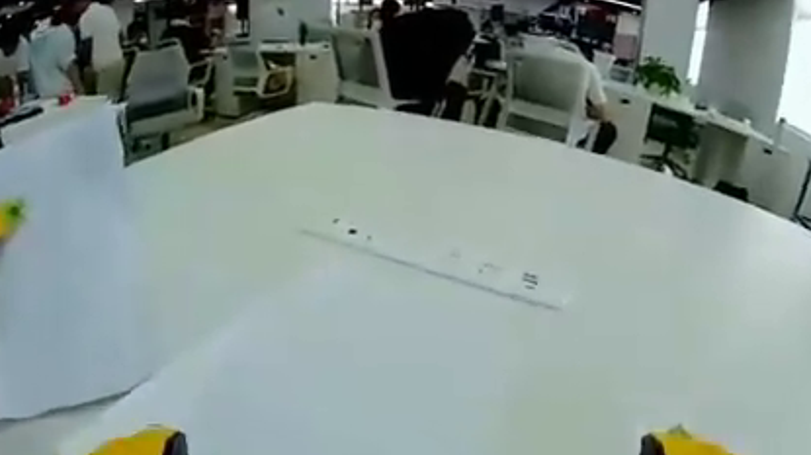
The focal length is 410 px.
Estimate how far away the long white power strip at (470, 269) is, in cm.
44.0
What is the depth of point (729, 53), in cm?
379.2
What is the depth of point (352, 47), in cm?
173.3
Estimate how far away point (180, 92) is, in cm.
250.0
